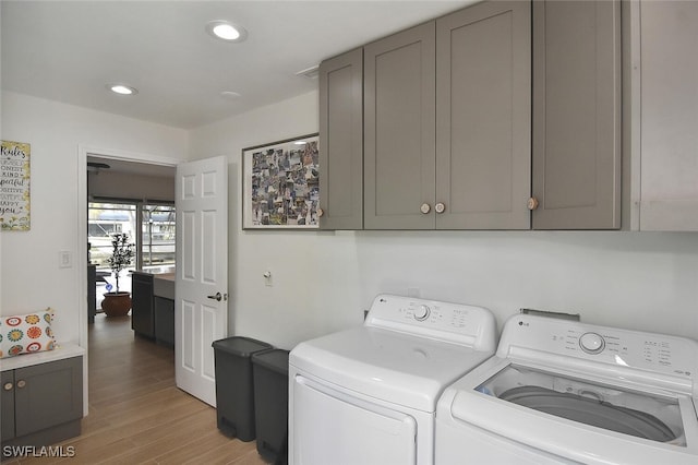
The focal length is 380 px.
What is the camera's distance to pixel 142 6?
157 cm

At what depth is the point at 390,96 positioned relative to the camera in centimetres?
179

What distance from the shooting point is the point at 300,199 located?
2.63 m

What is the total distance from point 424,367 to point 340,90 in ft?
4.62

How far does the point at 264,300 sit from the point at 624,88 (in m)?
2.48

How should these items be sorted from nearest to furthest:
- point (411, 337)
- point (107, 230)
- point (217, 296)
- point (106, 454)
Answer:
point (411, 337) → point (106, 454) → point (217, 296) → point (107, 230)

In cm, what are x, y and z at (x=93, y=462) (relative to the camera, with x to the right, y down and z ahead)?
(-157, 141, 236)

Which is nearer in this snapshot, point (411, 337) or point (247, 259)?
point (411, 337)

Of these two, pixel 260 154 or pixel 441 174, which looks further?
pixel 260 154

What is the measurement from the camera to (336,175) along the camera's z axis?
6.66 feet

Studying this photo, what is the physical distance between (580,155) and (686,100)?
29 cm

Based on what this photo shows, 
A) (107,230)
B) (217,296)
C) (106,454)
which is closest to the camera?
(106,454)

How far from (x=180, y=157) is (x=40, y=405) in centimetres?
216

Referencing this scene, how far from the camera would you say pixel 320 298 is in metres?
2.54

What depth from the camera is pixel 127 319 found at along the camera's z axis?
20.5 feet

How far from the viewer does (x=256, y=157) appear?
2951 mm

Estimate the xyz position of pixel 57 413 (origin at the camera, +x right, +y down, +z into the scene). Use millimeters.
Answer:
(-1949, 1206, 2564)

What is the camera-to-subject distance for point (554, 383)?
1.40 metres

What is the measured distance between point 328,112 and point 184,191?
1913mm

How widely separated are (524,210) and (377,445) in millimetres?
983

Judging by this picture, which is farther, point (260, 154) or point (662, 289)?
point (260, 154)

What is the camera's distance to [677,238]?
1390 millimetres

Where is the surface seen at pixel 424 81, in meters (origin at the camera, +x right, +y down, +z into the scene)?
(0.33, -0.66, 1.67)
